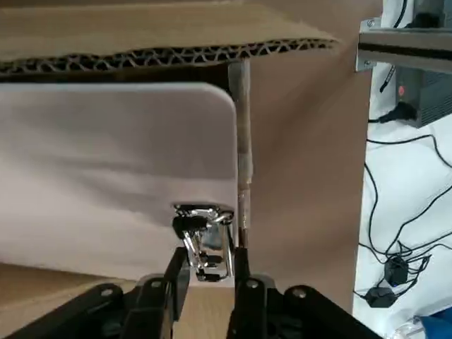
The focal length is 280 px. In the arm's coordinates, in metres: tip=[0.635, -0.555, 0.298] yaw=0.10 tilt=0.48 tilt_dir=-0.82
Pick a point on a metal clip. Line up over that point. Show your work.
Metal clip: at (203, 225)
Spot straight below the gripper: (212, 262)
Offset right in the image ≈ -0.005 m
Offset up in the image ≈ 0.032 m
Image right, in the arm's axes = (cos(yaw), sin(yaw)) = (cos(0.10), sin(0.10)) = (0.995, 0.100)
Image up, in the arm's axes = (-sin(yaw), cos(yaw)) = (-0.100, 0.995)
Move = offset right * image right + offset up * image up = -0.005 * (0.995, 0.100) + 0.032 * (-0.100, 0.995) = (-0.008, 0.031) m
New position = tip + move = (0.635, -0.555) + (-0.008, 0.031) = (0.627, -0.524) m
Distance to move = sqrt((-0.008)^2 + 0.031^2) = 0.032 m
Already lined up (within 0.02 m)? 0.032 >= 0.02, so no
